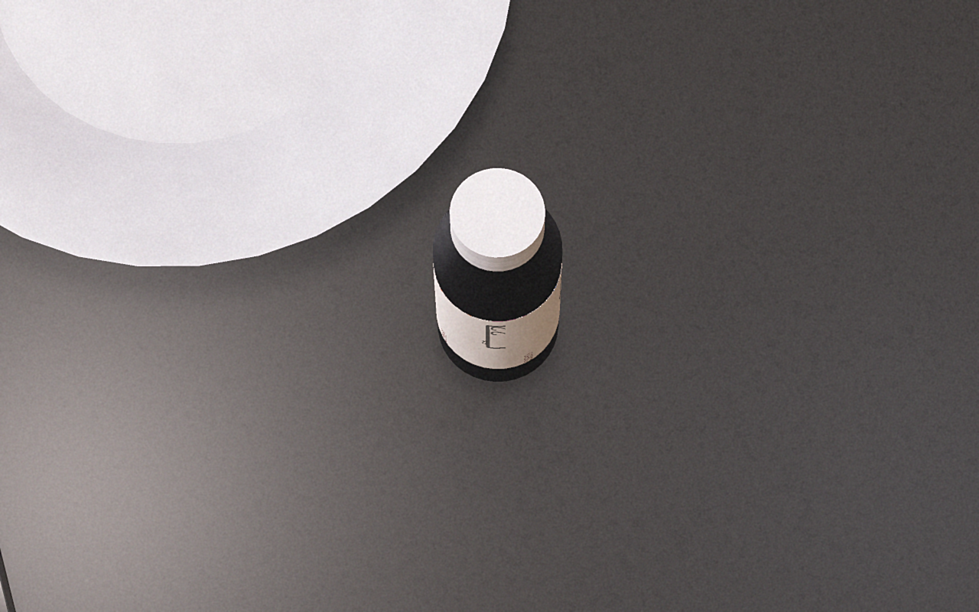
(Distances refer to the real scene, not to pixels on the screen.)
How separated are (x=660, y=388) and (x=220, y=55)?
0.199m

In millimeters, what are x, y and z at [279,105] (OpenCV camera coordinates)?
(-75, -72, 1060)

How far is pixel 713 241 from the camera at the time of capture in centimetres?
104.7

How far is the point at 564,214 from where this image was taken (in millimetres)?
1050

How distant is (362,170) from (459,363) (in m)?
0.077

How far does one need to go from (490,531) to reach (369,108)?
0.519 ft

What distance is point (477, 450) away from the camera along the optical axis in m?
1.022

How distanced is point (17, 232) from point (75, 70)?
70mm

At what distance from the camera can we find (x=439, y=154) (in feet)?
3.472

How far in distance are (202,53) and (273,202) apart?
67 mm

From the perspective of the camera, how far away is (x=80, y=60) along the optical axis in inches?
41.98

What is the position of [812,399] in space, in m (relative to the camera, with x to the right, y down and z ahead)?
(0.112, 0.032, 1.028)

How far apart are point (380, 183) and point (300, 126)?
0.040m

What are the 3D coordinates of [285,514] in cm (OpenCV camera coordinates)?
(-7.0, 7.1, 101.5)

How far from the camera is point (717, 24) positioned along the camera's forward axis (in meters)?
1.074

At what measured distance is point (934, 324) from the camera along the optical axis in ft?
3.400

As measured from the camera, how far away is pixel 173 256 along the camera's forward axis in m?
1.028

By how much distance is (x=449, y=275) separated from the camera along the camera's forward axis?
3.138ft
